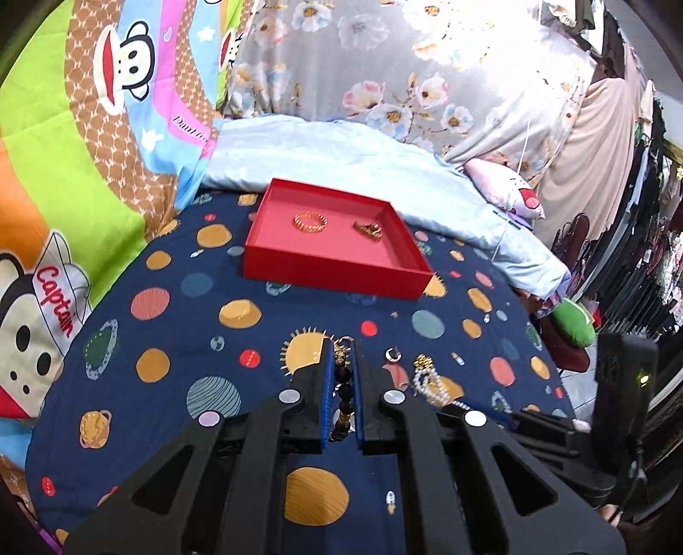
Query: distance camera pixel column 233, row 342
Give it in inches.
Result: 9.3
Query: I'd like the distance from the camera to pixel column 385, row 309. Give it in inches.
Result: 13.0
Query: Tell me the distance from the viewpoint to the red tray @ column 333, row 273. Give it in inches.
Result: 12.4
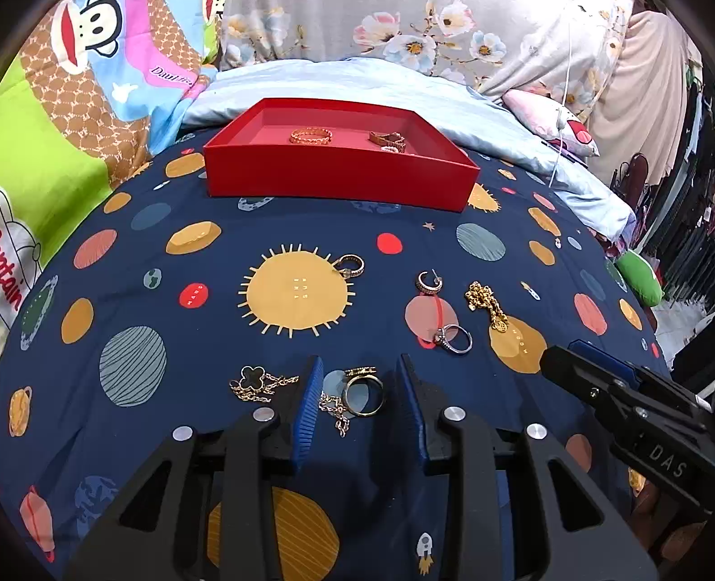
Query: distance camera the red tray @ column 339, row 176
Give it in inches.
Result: 8.4
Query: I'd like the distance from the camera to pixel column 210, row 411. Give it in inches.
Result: 4.2
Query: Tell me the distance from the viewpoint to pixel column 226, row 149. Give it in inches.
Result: 7.1
